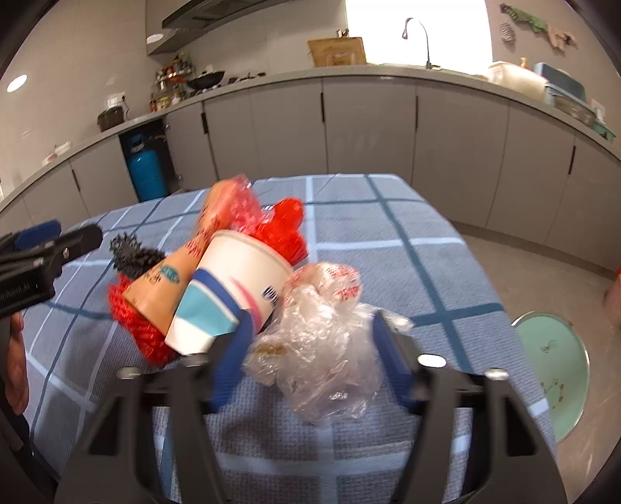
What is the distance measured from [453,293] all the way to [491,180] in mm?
997

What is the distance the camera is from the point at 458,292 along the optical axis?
18.8cm

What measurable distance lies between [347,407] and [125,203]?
1.796 meters

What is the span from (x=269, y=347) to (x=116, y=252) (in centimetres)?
25.7

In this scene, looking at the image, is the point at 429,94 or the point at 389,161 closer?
the point at 429,94

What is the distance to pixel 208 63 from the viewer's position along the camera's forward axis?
148.0 cm

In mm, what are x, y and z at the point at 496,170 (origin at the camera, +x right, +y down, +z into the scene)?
(820, -377, 773)

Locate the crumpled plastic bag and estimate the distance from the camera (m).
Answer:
(322,341), 0.106 m

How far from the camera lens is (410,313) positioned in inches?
7.06

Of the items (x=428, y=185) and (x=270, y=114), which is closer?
(x=428, y=185)

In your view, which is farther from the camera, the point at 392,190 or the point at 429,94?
the point at 429,94

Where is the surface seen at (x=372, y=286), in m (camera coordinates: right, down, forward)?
(0.055, 0.028, 0.208)

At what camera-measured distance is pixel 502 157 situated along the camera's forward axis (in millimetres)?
727

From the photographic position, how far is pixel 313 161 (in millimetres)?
1164

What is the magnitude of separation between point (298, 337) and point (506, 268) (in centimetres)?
117.0

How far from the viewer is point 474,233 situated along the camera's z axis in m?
1.006

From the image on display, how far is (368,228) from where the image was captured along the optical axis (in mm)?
280

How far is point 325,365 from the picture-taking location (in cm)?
10.1
